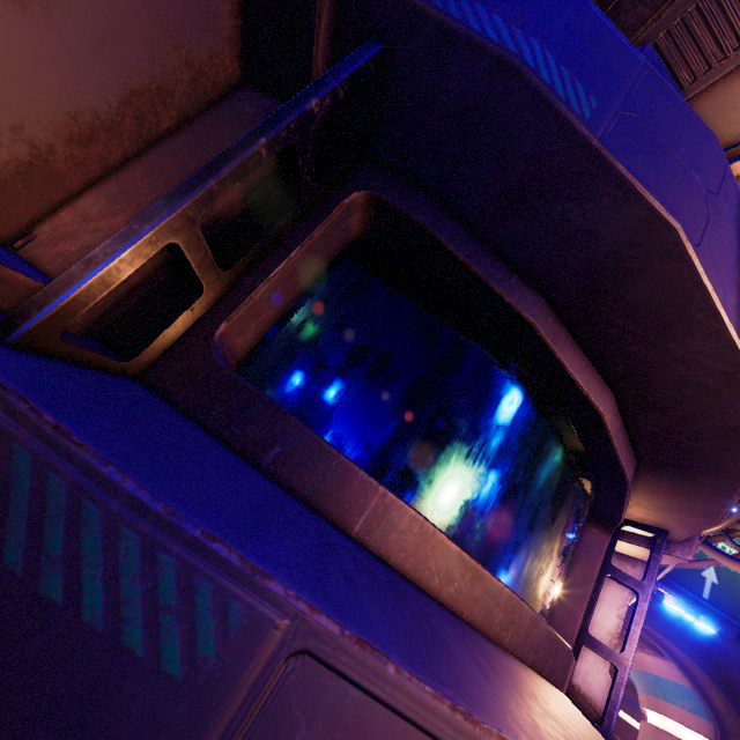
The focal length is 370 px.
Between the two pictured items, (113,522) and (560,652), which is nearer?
(113,522)

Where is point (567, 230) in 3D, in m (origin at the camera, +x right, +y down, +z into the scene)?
(0.83, -0.59, 1.55)

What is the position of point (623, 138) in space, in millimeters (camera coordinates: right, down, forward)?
(947, -865, 1381)

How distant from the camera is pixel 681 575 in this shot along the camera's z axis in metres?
19.4

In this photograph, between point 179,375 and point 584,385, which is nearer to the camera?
point 179,375

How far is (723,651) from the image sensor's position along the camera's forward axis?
19203 millimetres

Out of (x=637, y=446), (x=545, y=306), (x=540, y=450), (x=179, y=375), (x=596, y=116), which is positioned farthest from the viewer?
(x=637, y=446)

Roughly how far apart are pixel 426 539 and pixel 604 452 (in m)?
1.49

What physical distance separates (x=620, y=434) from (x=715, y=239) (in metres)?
1.11

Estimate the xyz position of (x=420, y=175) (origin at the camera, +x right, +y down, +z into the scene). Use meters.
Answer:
(0.23, -0.88, 1.68)

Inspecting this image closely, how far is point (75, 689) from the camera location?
0.57 m

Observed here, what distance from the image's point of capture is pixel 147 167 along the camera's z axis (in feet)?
4.73

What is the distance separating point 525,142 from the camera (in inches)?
55.7

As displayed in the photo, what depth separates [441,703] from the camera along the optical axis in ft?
2.44

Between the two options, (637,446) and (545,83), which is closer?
(545,83)

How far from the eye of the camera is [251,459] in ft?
4.00

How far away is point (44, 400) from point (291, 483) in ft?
2.35

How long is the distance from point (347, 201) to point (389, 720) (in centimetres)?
170

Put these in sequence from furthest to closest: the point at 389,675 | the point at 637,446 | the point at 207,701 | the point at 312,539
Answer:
the point at 637,446, the point at 312,539, the point at 389,675, the point at 207,701

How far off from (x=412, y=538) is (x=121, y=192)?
5.47 ft

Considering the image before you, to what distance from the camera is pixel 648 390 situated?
193 centimetres

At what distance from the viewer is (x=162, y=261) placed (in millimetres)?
1376

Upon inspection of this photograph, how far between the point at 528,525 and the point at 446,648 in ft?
3.75
